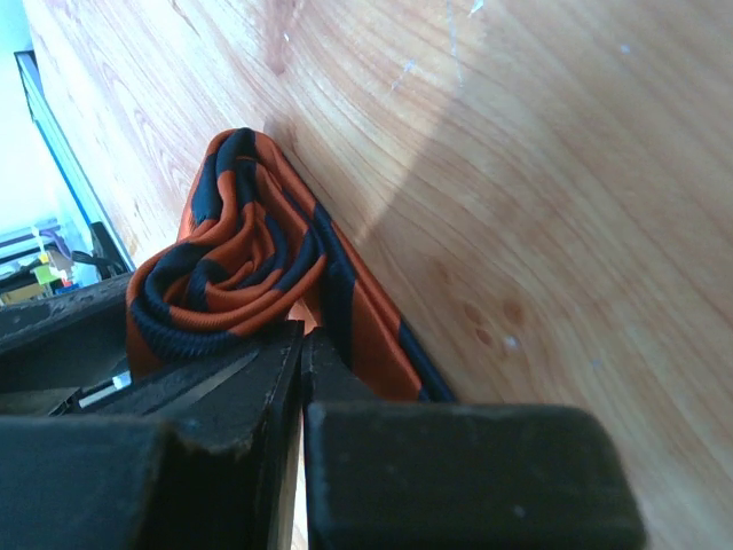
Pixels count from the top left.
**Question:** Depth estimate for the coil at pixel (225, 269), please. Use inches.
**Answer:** 4.8

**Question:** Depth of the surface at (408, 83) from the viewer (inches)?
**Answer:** 3.9

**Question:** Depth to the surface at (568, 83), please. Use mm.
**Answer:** 77

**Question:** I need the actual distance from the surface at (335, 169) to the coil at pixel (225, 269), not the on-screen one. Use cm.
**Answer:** 3.9

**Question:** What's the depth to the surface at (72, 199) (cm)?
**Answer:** 48.6

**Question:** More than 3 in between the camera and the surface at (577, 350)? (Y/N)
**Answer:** Y.

